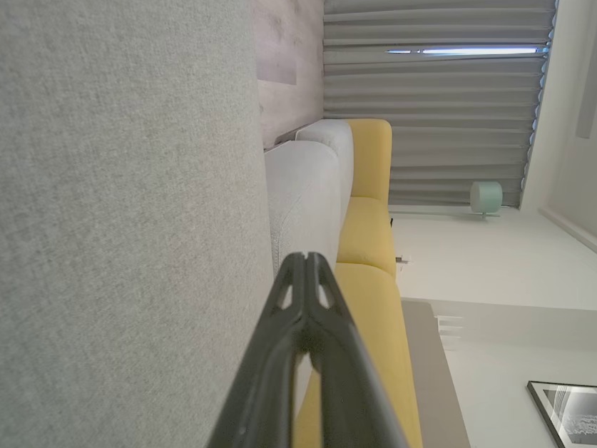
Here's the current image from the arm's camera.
d_depth(the point at (585, 8), the point at (330, 204)): 1.7 m
nearer item, the point at (396, 392) vs the point at (513, 229): the point at (396, 392)
depth at the point at (546, 294): 2.0 m
farther from viewpoint the point at (477, 63) vs the point at (405, 262): the point at (477, 63)
straight-line distance the point at (330, 204) to the point at (513, 229): 2.6 m
